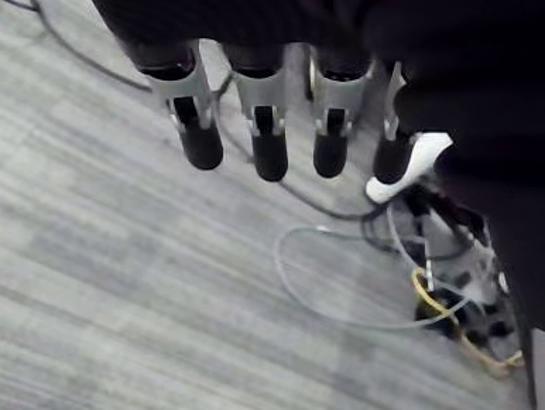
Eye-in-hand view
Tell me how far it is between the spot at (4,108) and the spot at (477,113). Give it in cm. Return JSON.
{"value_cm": 74.1}

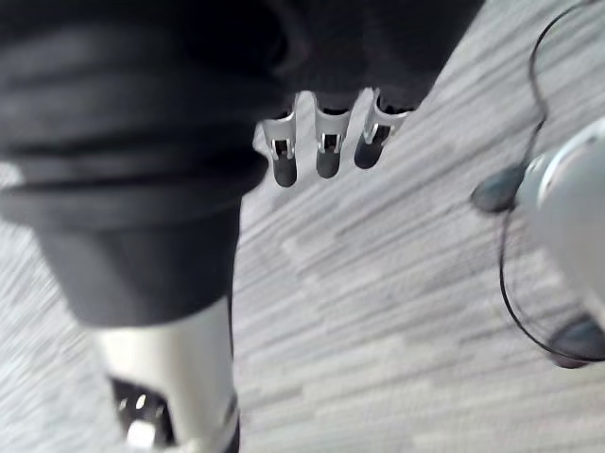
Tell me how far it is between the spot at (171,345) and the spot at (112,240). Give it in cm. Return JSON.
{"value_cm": 3.4}

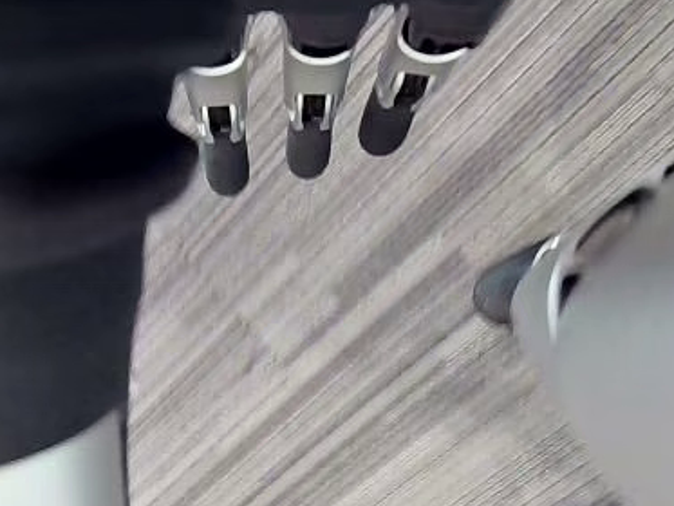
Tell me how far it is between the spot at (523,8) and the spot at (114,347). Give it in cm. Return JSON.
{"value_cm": 57.5}

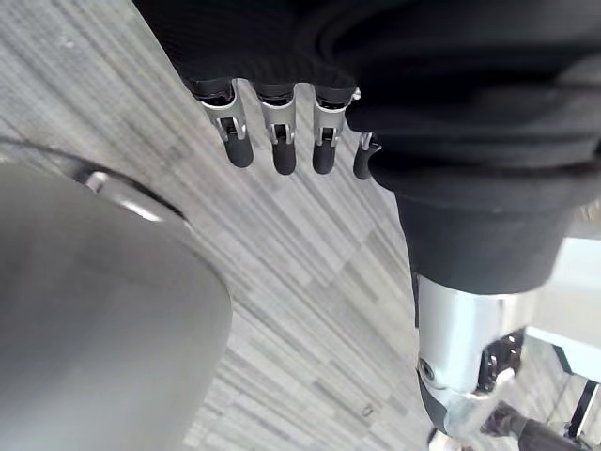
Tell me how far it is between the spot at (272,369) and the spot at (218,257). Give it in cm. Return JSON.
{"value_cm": 29.4}

